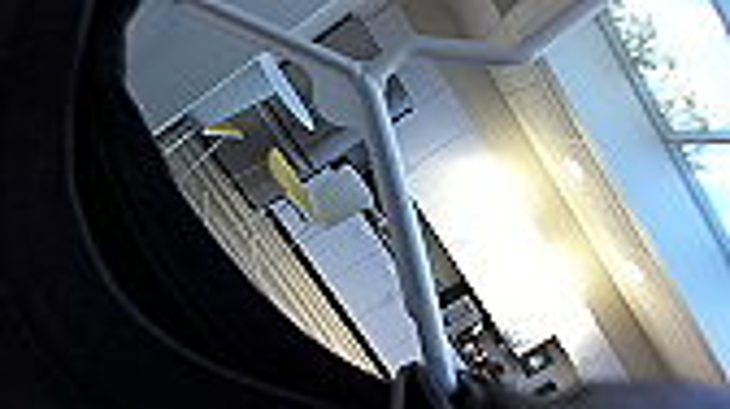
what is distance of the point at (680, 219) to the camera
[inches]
108.4 in.
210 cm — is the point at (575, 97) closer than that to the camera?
No.
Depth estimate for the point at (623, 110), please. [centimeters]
268.0 cm.
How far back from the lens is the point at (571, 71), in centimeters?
264.3 cm.
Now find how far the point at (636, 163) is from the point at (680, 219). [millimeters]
523 mm.
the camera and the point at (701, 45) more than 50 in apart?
Yes.
